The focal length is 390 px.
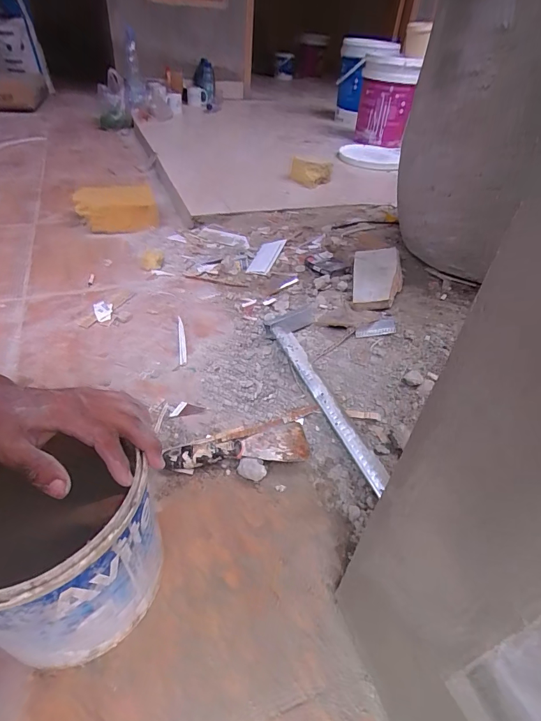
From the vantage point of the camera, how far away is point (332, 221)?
108.2 centimetres

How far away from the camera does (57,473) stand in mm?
293

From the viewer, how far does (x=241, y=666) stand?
38.2 centimetres

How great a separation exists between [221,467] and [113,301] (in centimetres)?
45.6

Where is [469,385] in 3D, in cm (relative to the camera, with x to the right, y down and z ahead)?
(10.3, 1.3, 20.2)

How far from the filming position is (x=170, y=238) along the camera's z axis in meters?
1.015

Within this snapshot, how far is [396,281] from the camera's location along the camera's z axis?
787 millimetres

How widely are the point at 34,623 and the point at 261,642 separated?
21.8cm

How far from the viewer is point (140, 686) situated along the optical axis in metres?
0.365

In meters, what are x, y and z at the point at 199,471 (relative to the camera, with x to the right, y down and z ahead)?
(-0.098, 0.153, 0.534)

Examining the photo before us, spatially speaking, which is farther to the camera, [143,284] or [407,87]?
[407,87]

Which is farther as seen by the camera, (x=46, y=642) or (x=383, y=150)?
(x=383, y=150)

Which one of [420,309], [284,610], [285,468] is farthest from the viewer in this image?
[420,309]

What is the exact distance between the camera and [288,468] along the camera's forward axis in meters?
0.546

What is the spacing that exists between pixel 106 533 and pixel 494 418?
0.272m

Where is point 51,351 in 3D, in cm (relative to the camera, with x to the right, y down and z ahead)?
(-38.6, -1.5, 68.4)

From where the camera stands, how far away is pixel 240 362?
687 millimetres

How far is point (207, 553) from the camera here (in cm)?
45.5

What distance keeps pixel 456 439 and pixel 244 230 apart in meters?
0.935

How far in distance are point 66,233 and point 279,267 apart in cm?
58.1

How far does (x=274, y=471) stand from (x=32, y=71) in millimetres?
2460

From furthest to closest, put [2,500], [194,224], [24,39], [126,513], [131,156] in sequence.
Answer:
[24,39] → [131,156] → [194,224] → [2,500] → [126,513]

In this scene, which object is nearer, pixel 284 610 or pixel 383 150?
pixel 284 610
